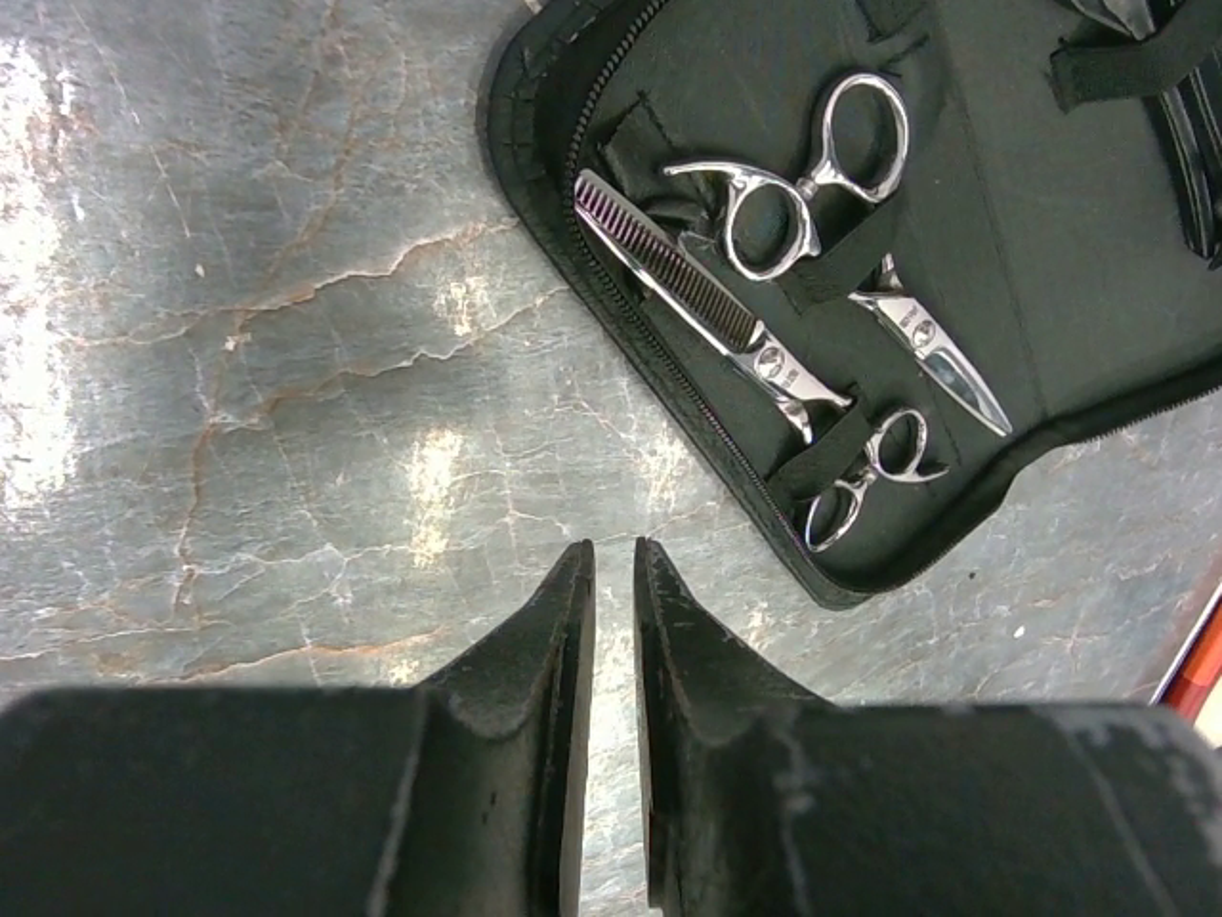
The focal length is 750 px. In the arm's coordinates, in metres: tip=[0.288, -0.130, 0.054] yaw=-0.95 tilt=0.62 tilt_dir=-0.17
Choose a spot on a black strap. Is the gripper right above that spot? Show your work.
Black strap: pixel (1138, 67)
Spot straight below the gripper: (531, 464)
Offset right in the picture ≈ 0.142 m
Offset up in the picture ≈ 0.088 m
Picture right, in the arm's axes = (cos(yaw), sin(yaw)) = (cos(-0.95), sin(-0.95)) = (0.582, -0.813)
Picture up, in the arm's axes = (-sin(yaw), cos(yaw)) = (0.813, 0.582)
Move = offset right × picture right + offset up × picture up = 0.142 × (0.582, -0.813) + 0.088 × (0.813, 0.582) = (0.154, -0.064) m
New position = tip + move = (0.288, -0.130) + (0.154, -0.064) = (0.442, -0.194) m
Distance to move = √(0.154² + (-0.064)²) = 0.167 m
Lined up (within 0.02 m)? 0.167 ≥ 0.02, so no
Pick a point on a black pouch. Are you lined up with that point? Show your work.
Black pouch: pixel (1028, 228)
Spot straight below the gripper: (531, 464)
Offset right in the picture ≈ 0.167 m
Offset up in the picture ≈ 0.046 m
Picture right, in the arm's axes = (cos(yaw), sin(yaw)) = (cos(-0.95), sin(-0.95)) = (0.582, -0.813)
Picture up, in the arm's axes = (-sin(yaw), cos(yaw)) = (0.813, 0.582)
Move = offset right × picture right + offset up × picture up = 0.167 × (0.582, -0.813) + 0.046 × (0.813, 0.582) = (0.135, -0.109) m
New position = tip + move = (0.288, -0.130) + (0.135, -0.109) = (0.423, -0.239) m
Distance to move = √(0.135² + (-0.109)²) = 0.174 m
Lined up (within 0.02 m)? 0.174 ≥ 0.02, so no
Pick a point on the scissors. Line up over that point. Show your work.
Scissors: pixel (850, 488)
Spot straight below the gripper: (531, 464)
Offset right in the picture ≈ 0.098 m
Offset up in the picture ≈ -0.026 m
Picture right, in the arm's axes = (cos(yaw), sin(yaw)) = (cos(-0.95), sin(-0.95)) = (0.582, -0.813)
Picture up, in the arm's axes = (-sin(yaw), cos(yaw)) = (0.813, 0.582)
Move = offset right × picture right + offset up × picture up = 0.098 × (0.582, -0.813) + (-0.026) × (0.813, 0.582) = (0.036, -0.095) m
New position = tip + move = (0.288, -0.130) + (0.036, -0.095) = (0.324, -0.225) m
Distance to move = √(0.036² + (-0.095)²) = 0.102 m
Lined up before the move (within 0.02 m)? 0.102 ≥ 0.02, so no
